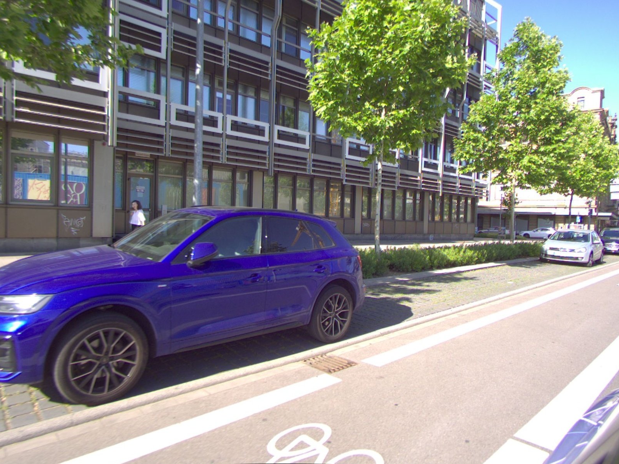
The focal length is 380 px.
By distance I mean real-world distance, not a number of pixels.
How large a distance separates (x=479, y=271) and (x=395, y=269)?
305cm

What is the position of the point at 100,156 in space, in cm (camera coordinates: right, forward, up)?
(-666, 1176, 230)

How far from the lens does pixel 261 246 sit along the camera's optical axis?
425cm

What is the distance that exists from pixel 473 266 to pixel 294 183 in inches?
409

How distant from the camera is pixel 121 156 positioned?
14.6 meters

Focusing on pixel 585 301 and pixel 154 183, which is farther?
pixel 154 183

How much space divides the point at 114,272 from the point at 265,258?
5.19 feet

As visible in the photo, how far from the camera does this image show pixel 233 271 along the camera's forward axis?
12.8 feet

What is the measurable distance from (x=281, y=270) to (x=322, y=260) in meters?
0.64

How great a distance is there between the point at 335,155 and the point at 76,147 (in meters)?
13.9

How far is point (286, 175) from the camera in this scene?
20435mm

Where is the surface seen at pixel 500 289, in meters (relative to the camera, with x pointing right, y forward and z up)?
(4.53, 9.50, -1.31)

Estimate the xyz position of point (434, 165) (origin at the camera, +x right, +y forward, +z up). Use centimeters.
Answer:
(922, 2912, 474)

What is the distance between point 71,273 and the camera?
3054mm

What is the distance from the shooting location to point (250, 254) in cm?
413

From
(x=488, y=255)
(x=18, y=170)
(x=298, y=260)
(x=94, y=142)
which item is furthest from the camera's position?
(x=488, y=255)

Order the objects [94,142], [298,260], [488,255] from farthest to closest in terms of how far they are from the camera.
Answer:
1. [488,255]
2. [94,142]
3. [298,260]

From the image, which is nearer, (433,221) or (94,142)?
(94,142)

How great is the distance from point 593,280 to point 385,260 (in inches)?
247

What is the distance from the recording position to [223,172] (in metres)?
17.9

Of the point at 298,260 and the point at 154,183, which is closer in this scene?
the point at 298,260

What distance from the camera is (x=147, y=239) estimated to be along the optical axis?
3.96 metres

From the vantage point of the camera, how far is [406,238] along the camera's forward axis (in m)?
27.1
